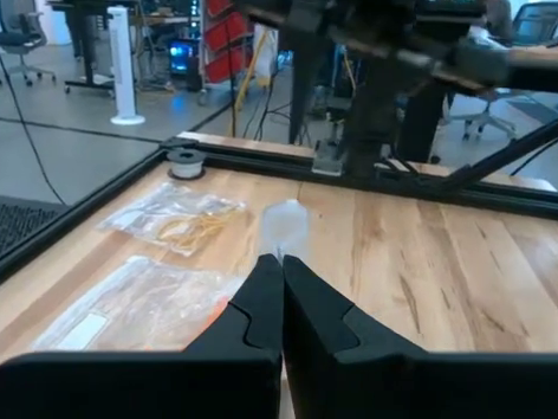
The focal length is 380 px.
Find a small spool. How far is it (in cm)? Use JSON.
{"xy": [186, 159], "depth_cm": 67.6}
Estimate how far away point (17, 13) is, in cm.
432.2
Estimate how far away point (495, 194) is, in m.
0.635
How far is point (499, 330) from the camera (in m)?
0.381
